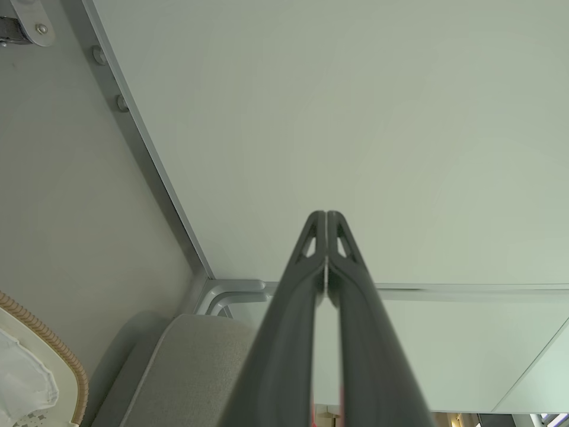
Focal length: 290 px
which one closer to camera, the surface at 273,56 or the surface at 121,156?
The surface at 273,56.

Quick one: depth of the surface at 176,410?
0.532 m.

Give me the difference in range between the surface at 272,247 and the surface at 63,407, the first being farther.
0.374 m.

What's the straight distance from the surface at 256,266 over to the surface at 272,247?
0.098 m.

How far from the camera would you say the surface at 50,169 is?
0.516 m.

Depth to the surface at 256,266, please.
0.839 m.

What is the Euclidean distance between the surface at 63,407 and the surface at 50,169?
0.365 m.

Tell me how far it is between the surface at 121,156 and the surface at 176,410.
0.523 m.

